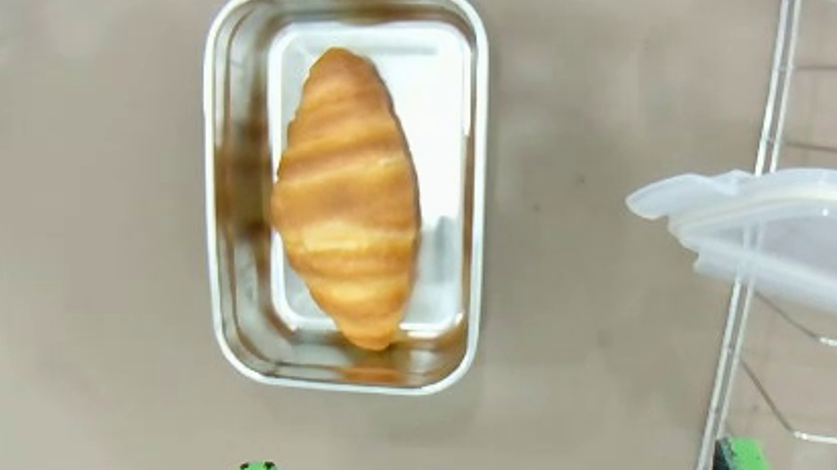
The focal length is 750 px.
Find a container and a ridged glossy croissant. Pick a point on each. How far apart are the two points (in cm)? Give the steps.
Container: at (420, 35), depth ≈ 35.2 cm
Ridged glossy croissant: at (345, 198), depth ≈ 32.8 cm
Gap in the image plane ≈ 9.0 cm
Depth gap = 35.2 − 32.8 = 2.4 cm
Distance = √(gap in the image plane² + depth gap²) = √(9.0² + 2.4²) = 9.3 cm
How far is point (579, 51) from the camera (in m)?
0.348
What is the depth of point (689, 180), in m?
0.232
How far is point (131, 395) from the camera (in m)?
0.417
